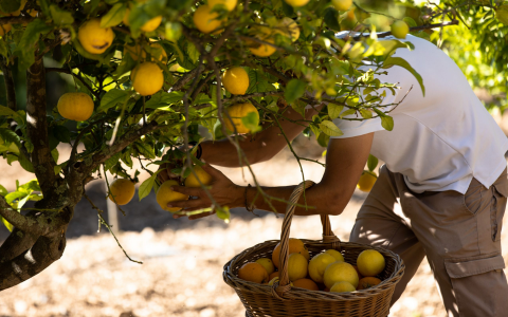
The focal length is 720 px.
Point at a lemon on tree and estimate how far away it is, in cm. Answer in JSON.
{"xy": [95, 36], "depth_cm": 124.3}
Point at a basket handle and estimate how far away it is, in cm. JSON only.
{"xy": [286, 236], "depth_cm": 169.4}
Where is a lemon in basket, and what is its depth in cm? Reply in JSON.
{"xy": [340, 274], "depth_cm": 177.3}
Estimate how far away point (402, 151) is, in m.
2.161
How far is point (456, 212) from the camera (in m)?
2.152
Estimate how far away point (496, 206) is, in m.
2.222
